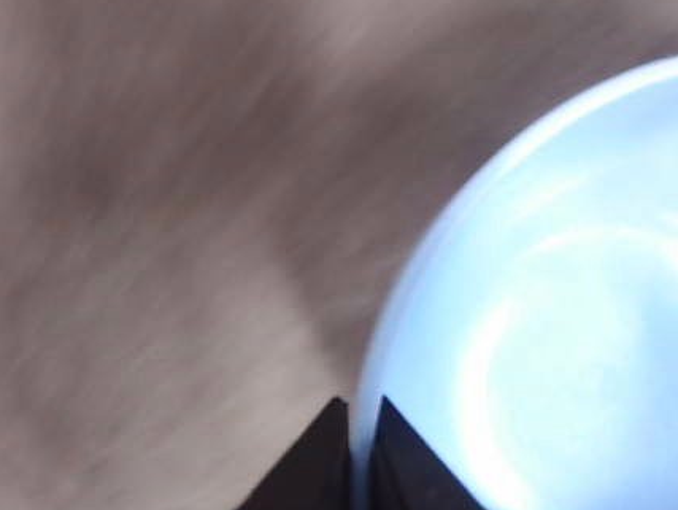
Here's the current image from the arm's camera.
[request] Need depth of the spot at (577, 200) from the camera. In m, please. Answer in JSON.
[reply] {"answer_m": 0.149}
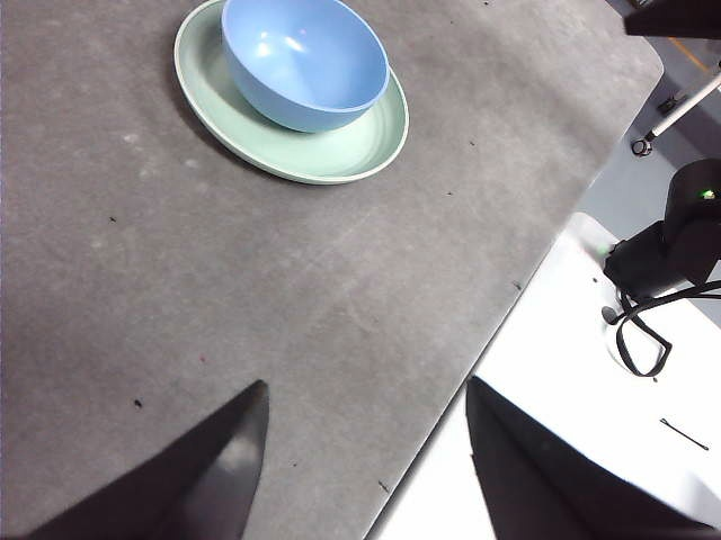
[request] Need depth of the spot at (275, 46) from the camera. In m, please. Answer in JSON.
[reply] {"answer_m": 0.459}
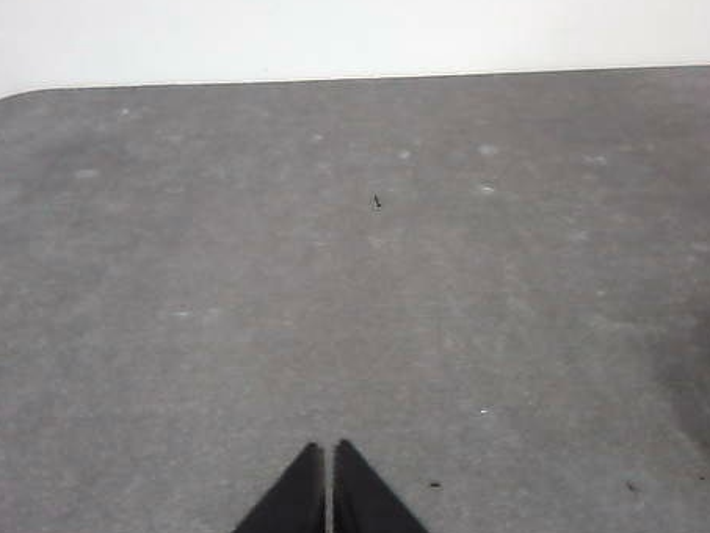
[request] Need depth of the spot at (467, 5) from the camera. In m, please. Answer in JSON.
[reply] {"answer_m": 0.687}
